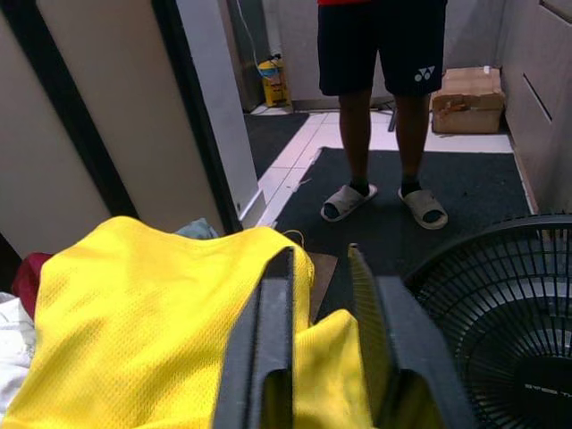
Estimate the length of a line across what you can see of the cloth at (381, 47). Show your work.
True span ≈ 33.3 cm
Endpoints: (318, 47), (442, 47)
Span in the image = 442 - 318 = 124 px
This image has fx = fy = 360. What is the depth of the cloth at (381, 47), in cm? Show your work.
Distance = focal length · true span / span in the image = 360 · 33.3 / 124 = 96.7 cm
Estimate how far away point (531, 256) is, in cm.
31.6
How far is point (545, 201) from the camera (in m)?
1.010
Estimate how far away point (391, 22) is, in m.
0.915
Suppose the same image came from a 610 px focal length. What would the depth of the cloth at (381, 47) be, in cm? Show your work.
Distance = focal length · true span / span in the image = 610 · 33.3 / 124 = 163.8 cm
